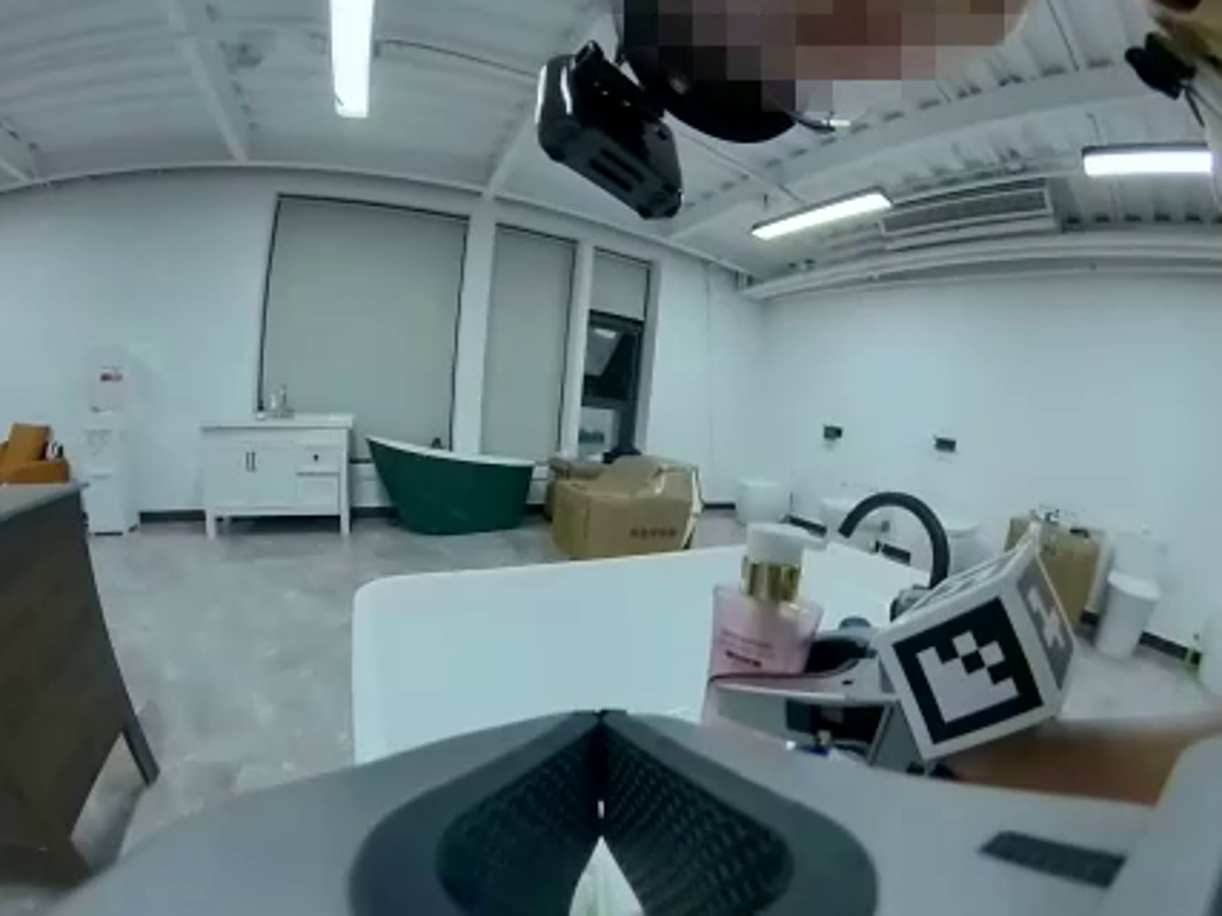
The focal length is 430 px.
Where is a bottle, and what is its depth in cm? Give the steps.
Location: (762, 625)
Endpoints: (716, 601), (808, 601)
Span in pixels = 808 - 716 = 92 px
True span ≈ 5.7 cm
Depth = focal length × true span / span in pixels = 430 × 5.7 / 92 = 26.6 cm
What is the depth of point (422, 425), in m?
3.43
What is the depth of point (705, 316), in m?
4.22
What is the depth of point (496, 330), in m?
3.52
